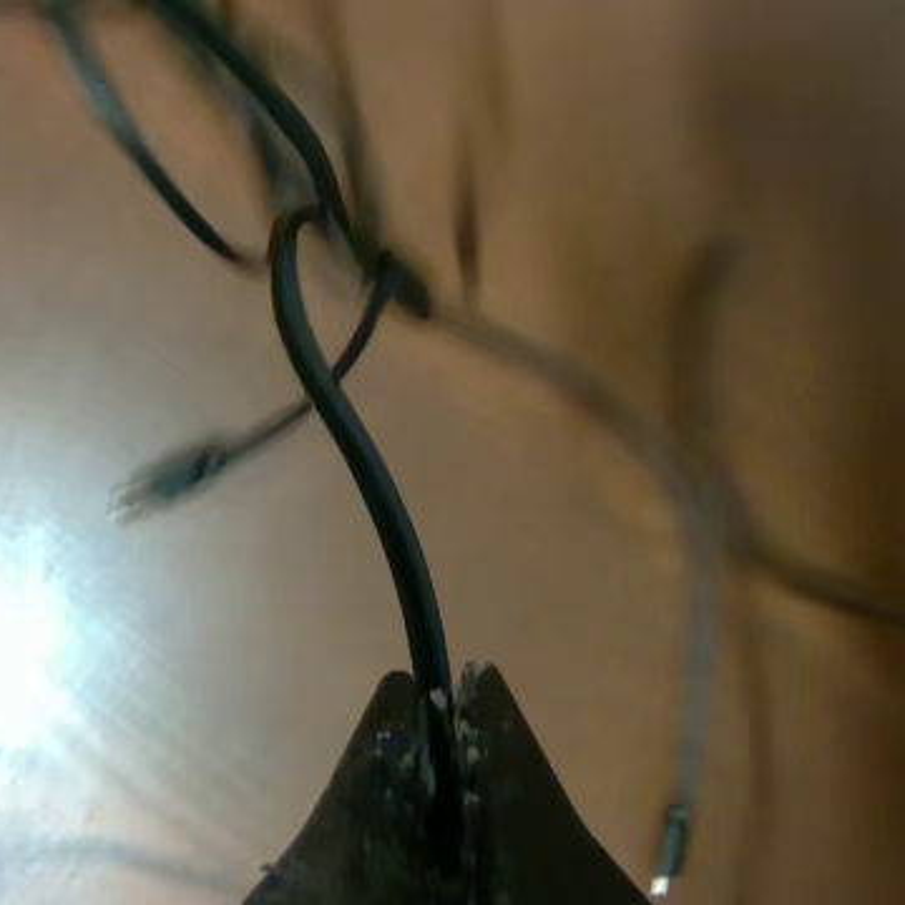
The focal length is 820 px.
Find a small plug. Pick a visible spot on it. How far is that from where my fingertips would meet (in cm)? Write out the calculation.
Where the fingertips would meet: pixel (418, 748), depth ≈ 9.5 cm
Small plug: pixel (157, 488), depth ≈ 26.9 cm
Forward = object depth − fingertip depth = 26.9 − 9.5 = 17.4 cm
Right of the fingertips ≈ -8.6 cm
Down from the fingertips ≈ -2.2 cm
Distance = √(forward² + right² + down²) = √(17.4² + (-8.6)² + (-2.2)²) = 19.5 cm
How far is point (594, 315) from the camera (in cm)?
28.6
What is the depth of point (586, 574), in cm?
29.2
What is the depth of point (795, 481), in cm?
30.1
